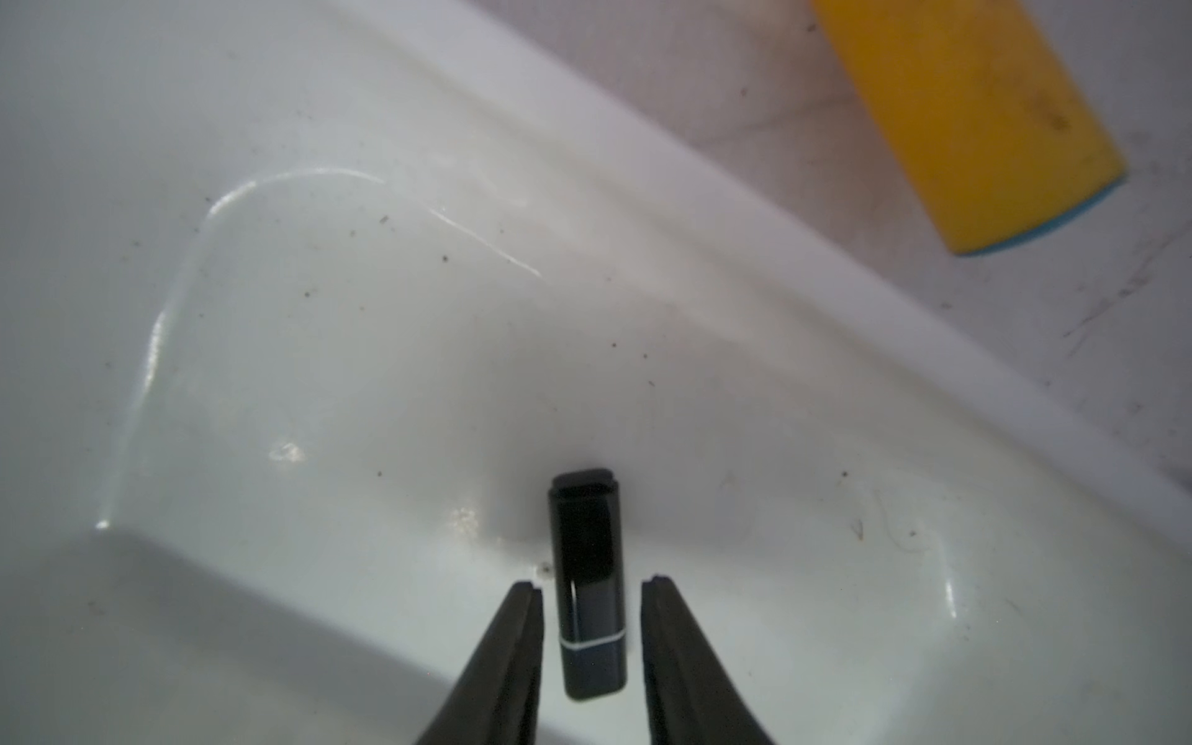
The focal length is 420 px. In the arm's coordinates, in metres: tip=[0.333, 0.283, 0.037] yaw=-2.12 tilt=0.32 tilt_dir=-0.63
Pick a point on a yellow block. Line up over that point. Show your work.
Yellow block: at (960, 117)
Where the gripper would land: (591, 584)
Gap right in the image ~ 0.064 m
Gap up in the image ~ 0.094 m
Image right, in the arm's axes = (cos(yaw), sin(yaw)) = (cos(-2.12), sin(-2.12)) = (-0.522, -0.853)
Image up, in the arm's axes = (-sin(yaw), cos(yaw)) = (0.853, -0.522)
Move = gap right * image right + gap up * image up = 0.064 * (-0.522, -0.853) + 0.094 * (0.853, -0.522) = (0.047, -0.104) m
Target = tip + move = (0.333, 0.283) + (0.047, -0.104) = (0.380, 0.179) m
Length of the move = sqrt(0.047**2 + (-0.104)**2) = 0.114 m
Lined up before the move (within 0.02 m)? 0.114 >= 0.02, so no
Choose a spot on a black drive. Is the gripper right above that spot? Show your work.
Black drive: at (584, 536)
Where the gripper would land: (591, 584)
Gap right in the image ~ -0.002 m
Gap up in the image ~ 0.011 m
Image right, in the arm's axes = (cos(yaw), sin(yaw)) = (cos(-2.12), sin(-2.12)) = (-0.522, -0.853)
Image up, in the arm's axes = (-sin(yaw), cos(yaw)) = (0.853, -0.522)
Move = gap right * image right + gap up * image up = -0.002 * (-0.522, -0.853) + 0.011 * (0.853, -0.522) = (0.010, -0.004) m
Target = tip + move = (0.333, 0.283) + (0.010, -0.004) = (0.343, 0.279) m
Length of the move = sqrt(0.010**2 + (-0.004)**2) = 0.011 m
Lined up (within 0.02 m)? 0.011 < 0.02, so yes
